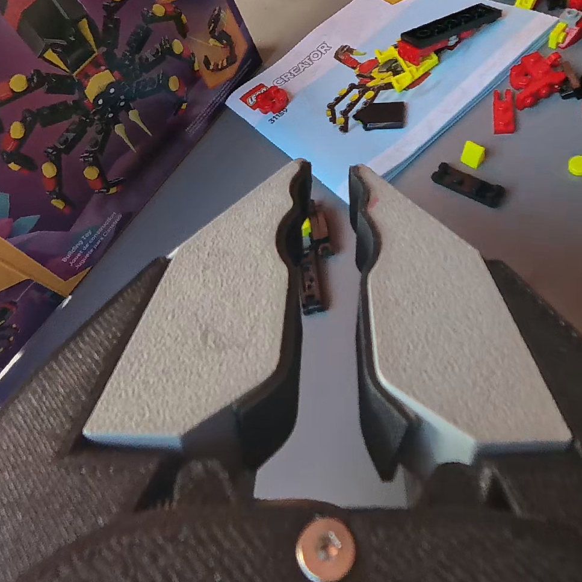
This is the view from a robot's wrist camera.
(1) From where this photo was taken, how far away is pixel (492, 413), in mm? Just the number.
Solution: 69
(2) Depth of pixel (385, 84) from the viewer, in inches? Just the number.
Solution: 9
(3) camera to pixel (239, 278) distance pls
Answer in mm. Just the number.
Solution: 92
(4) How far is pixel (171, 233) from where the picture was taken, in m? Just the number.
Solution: 0.23
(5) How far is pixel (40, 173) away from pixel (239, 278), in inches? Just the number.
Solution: 5
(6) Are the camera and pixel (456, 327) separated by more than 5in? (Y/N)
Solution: N
